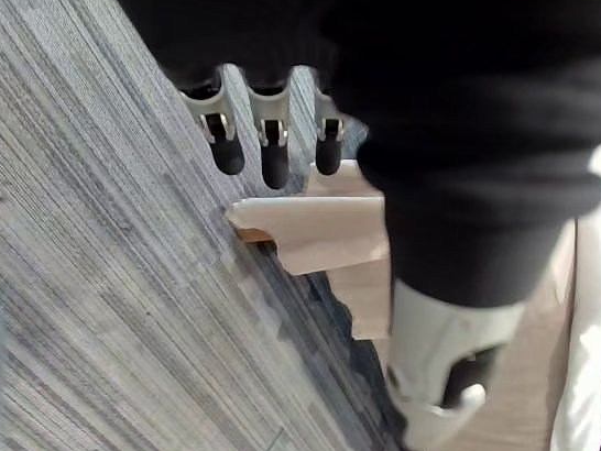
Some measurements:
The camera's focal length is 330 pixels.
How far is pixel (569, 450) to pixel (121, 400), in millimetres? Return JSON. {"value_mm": 818}
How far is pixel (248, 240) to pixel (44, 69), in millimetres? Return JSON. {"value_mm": 470}
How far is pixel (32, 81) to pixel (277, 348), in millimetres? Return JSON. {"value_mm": 738}
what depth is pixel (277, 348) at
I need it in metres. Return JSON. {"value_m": 0.876}
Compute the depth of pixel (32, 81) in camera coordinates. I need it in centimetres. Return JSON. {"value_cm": 53.3}
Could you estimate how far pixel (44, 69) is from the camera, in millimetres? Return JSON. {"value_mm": 546}
